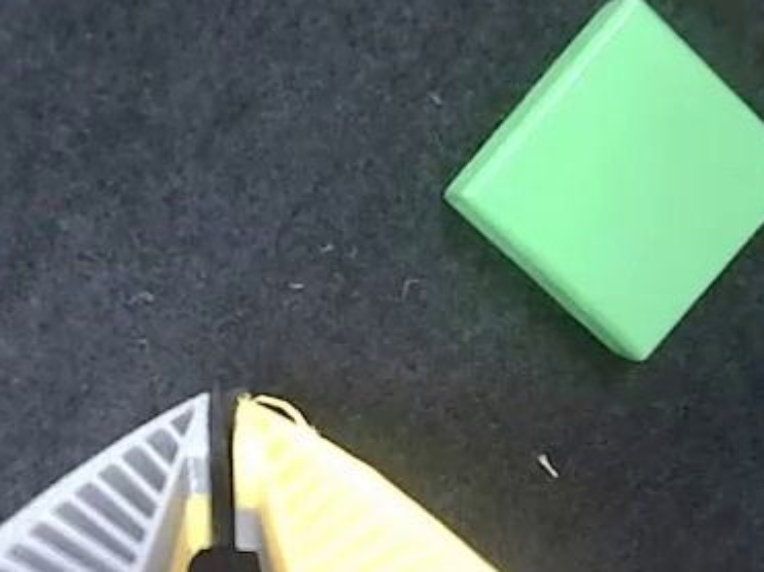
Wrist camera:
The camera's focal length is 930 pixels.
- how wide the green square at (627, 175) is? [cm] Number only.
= 3.5
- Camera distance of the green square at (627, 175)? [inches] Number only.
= 4.9
